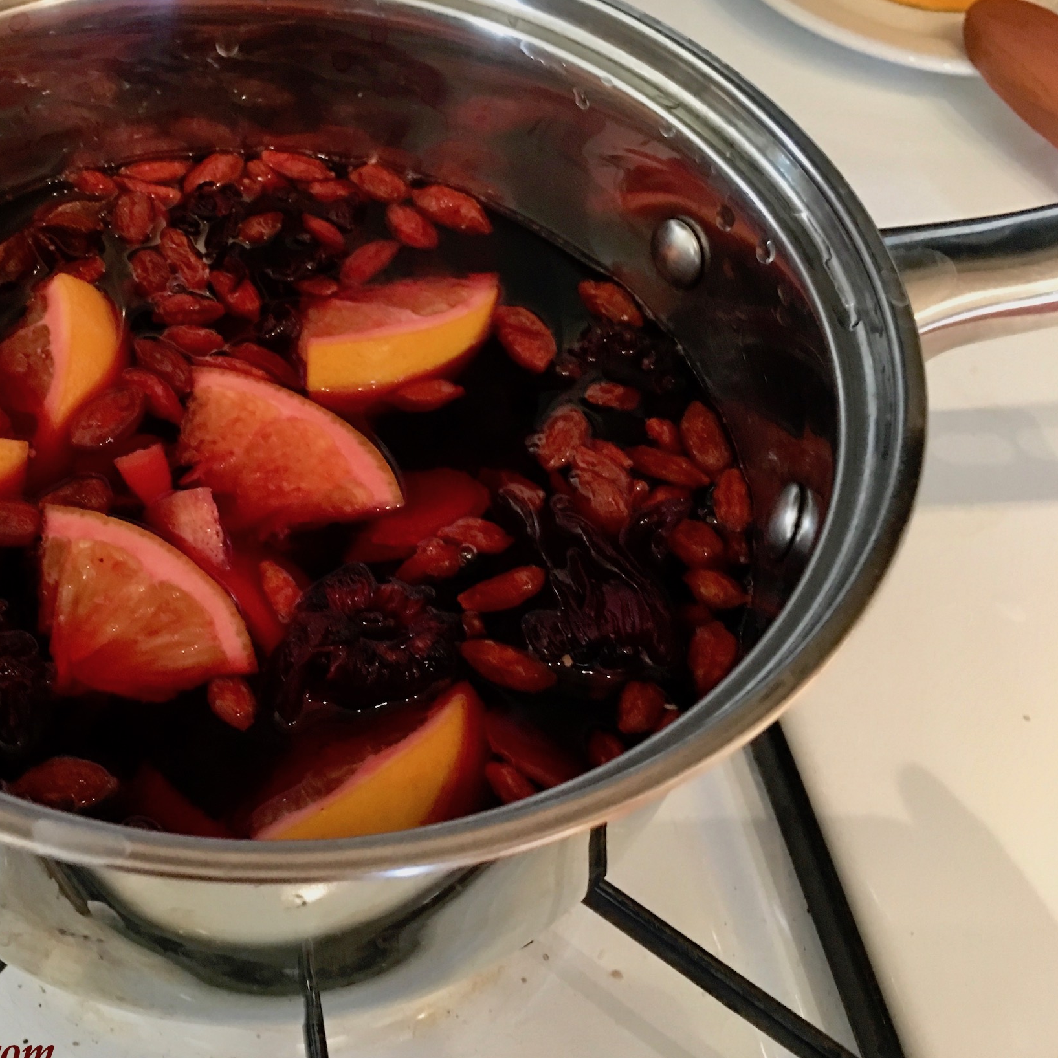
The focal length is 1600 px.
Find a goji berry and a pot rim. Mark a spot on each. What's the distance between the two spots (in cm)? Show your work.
Goji berry: pixel (66, 783), depth: about 28.2 cm
Pot rim: pixel (186, 854), depth: about 21.1 cm
Difference in the image plane: about 2.6 cm
Depth difference = 28.2 - 21.1 = 7.1 cm
Straight-line distance = sqrt(difference in the image plane^2 + depth difference^2) = sqrt(2.6^2 + 7.1^2) = 7.6 cm
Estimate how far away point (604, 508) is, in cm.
33.5
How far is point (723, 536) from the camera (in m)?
0.342
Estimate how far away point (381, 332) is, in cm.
35.5
